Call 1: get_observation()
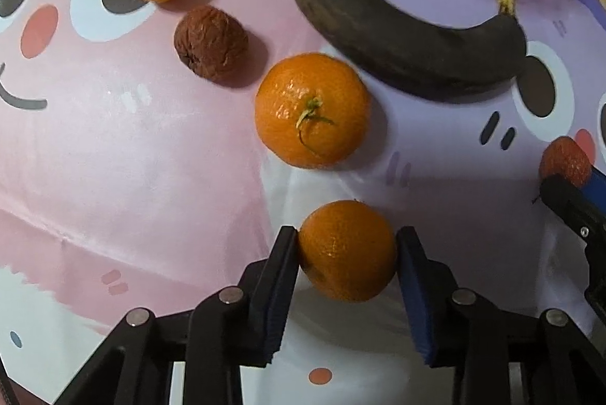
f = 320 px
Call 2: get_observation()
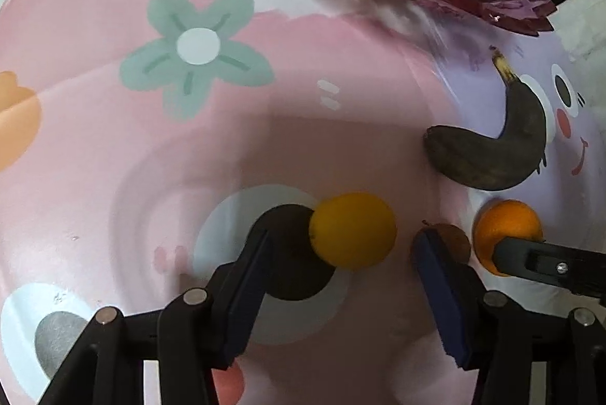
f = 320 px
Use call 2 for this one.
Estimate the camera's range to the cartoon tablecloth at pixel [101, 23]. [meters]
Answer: About 0.112 meters.
